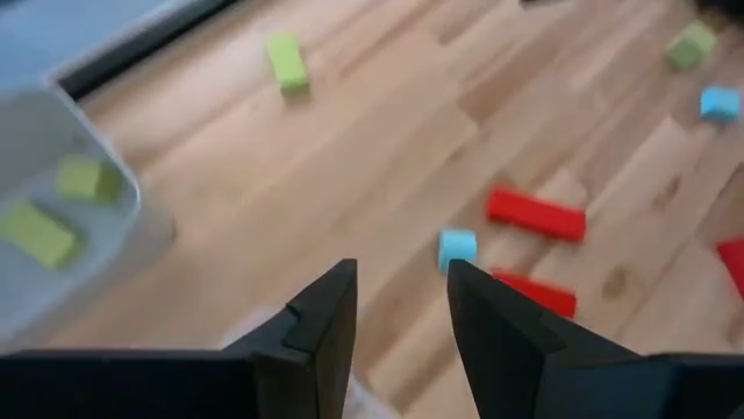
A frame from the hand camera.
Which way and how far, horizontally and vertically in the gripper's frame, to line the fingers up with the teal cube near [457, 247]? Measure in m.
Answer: Right 0.06 m; down 0.09 m.
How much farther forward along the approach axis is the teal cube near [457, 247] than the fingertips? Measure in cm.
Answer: 20 cm.
